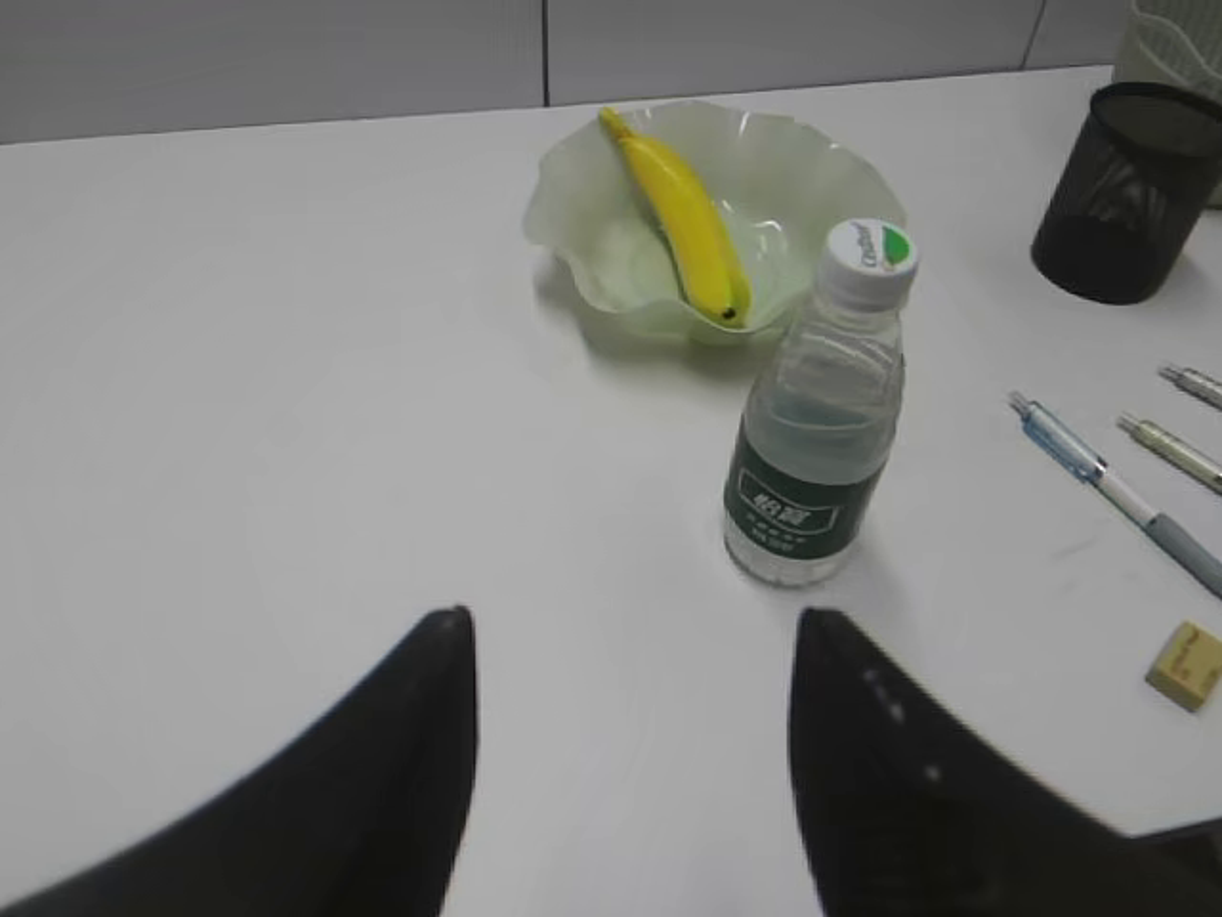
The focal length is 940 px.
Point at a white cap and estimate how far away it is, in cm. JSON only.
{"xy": [867, 266], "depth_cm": 30.5}
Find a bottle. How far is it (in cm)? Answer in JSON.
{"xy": [816, 434], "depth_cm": 34.5}
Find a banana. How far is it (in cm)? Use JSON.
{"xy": [711, 268], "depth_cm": 49.6}
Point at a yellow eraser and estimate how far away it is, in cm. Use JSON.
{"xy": [1186, 673], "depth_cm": 38.4}
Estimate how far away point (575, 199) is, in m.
0.560
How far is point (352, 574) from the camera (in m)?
0.414
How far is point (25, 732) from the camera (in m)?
0.360
